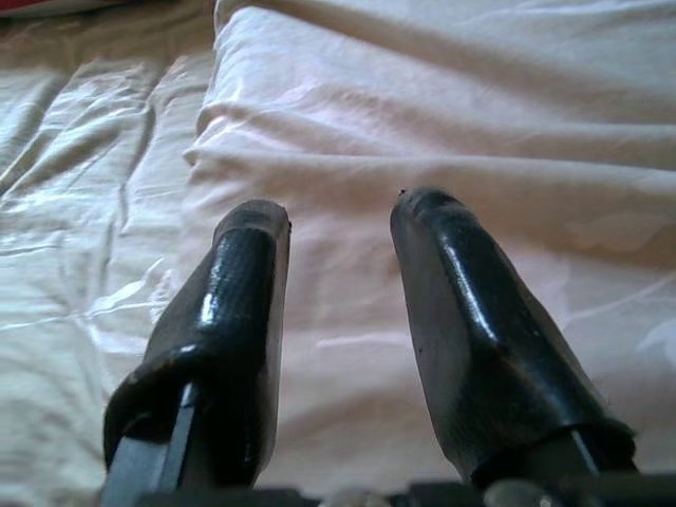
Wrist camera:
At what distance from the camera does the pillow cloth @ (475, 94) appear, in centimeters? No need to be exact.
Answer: 23 cm.
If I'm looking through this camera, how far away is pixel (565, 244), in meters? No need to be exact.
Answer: 0.17 m.
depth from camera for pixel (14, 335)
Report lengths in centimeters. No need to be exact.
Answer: 35 cm.
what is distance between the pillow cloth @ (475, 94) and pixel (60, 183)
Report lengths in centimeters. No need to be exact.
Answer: 44 cm.
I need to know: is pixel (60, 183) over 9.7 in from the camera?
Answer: Yes.
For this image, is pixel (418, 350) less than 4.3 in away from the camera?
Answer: Yes.
